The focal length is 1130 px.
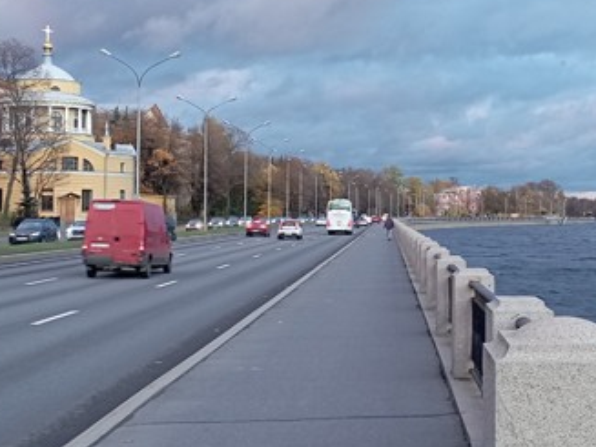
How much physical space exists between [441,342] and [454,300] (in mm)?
2977

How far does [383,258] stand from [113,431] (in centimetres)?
3704

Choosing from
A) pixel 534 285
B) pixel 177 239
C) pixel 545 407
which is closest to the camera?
pixel 545 407

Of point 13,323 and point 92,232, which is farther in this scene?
point 92,232

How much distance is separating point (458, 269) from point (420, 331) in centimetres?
373

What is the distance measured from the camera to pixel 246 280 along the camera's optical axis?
31597 mm

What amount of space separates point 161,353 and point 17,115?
66.7 meters

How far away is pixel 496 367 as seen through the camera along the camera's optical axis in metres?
4.62

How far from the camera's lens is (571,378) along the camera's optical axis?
14.8ft

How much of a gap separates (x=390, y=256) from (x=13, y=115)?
39211mm

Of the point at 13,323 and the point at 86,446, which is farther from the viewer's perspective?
the point at 13,323

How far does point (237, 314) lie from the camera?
802 inches

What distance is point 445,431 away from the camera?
28.5 feet

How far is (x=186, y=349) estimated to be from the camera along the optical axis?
49.7 ft

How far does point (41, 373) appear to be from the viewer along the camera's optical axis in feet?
42.8

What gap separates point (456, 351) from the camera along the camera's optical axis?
36.5 feet

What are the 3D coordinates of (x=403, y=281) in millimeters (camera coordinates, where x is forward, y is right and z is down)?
(29422, 2762, 1523)

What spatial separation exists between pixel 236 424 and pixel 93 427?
43.8 inches

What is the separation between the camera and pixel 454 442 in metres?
8.25

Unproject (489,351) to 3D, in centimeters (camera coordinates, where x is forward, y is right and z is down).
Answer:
(512, 87, 58)

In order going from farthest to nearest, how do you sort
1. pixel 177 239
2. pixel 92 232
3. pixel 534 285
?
pixel 177 239 > pixel 534 285 > pixel 92 232

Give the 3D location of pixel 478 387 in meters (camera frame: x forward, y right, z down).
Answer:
(10.10, 1.62, 1.48)
